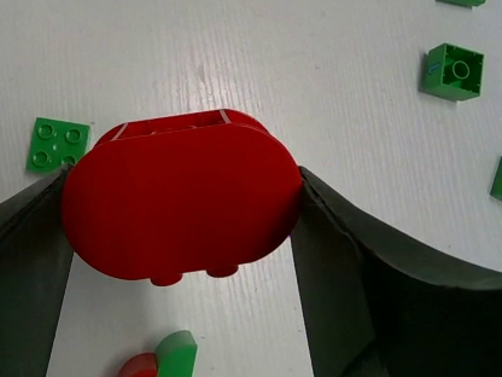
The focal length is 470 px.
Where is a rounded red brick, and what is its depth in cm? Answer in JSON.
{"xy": [181, 202], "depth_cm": 12.2}
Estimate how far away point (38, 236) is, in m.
0.107
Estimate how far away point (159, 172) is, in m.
0.121
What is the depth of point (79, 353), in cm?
27.6
